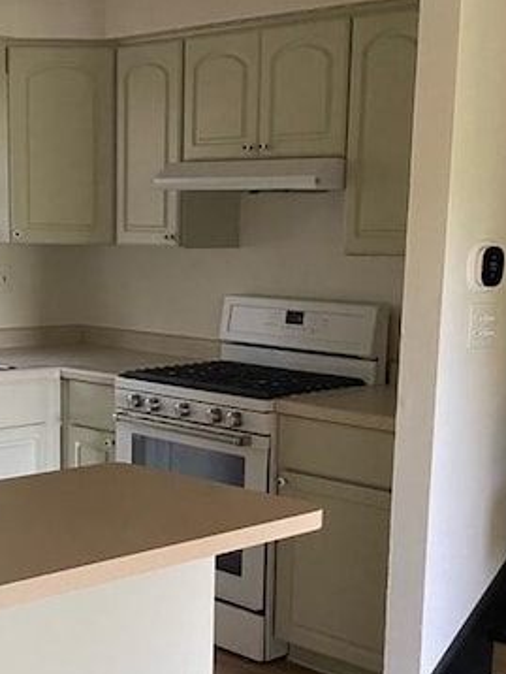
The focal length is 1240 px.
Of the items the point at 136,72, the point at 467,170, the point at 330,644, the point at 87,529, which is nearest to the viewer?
the point at 87,529

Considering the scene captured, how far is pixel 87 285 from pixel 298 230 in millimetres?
1216

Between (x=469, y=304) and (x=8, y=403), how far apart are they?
1962 millimetres

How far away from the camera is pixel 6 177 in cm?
496

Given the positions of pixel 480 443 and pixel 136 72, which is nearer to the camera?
pixel 480 443

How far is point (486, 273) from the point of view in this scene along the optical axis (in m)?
3.41

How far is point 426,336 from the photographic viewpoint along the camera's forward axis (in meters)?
3.34

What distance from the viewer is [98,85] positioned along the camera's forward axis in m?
5.06

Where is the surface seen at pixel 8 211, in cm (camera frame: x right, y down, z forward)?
(-97, -49, 496)

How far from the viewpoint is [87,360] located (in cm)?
496

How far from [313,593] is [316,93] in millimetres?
1677

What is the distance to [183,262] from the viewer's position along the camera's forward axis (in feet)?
17.0

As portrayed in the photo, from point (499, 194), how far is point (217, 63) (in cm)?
156

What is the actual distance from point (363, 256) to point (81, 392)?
46.5 inches

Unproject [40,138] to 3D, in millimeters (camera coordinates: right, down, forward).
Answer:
(-842, -777, 4968)

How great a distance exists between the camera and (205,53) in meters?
4.69

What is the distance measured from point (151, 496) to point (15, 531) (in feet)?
1.39

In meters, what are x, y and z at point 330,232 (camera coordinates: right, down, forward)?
(0.28, -0.38, 4.68)

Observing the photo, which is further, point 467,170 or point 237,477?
point 237,477

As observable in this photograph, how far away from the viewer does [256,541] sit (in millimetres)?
2446

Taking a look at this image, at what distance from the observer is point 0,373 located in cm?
457

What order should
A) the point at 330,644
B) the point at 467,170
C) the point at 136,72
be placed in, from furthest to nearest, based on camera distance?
the point at 136,72 → the point at 330,644 → the point at 467,170

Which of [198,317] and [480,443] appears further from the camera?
[198,317]
